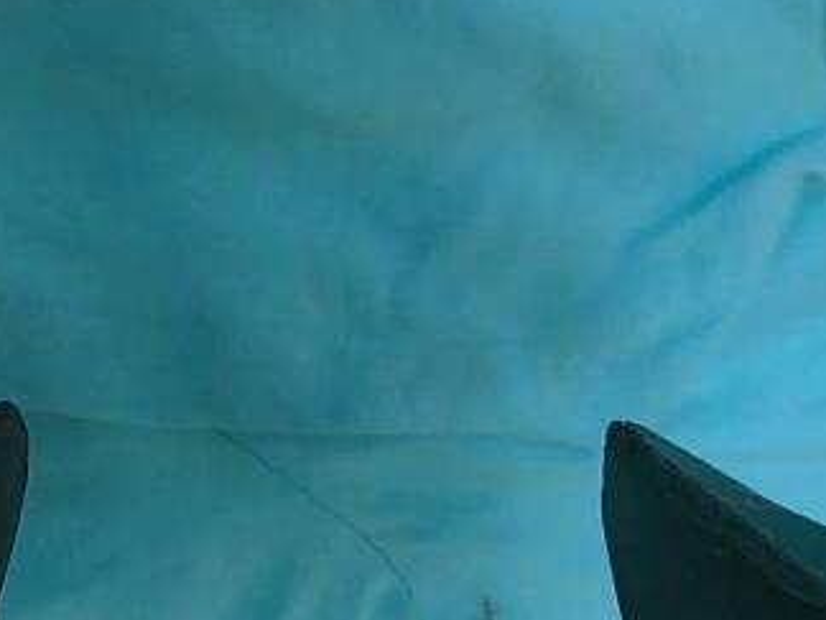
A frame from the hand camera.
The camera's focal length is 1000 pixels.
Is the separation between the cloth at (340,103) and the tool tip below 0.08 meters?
yes
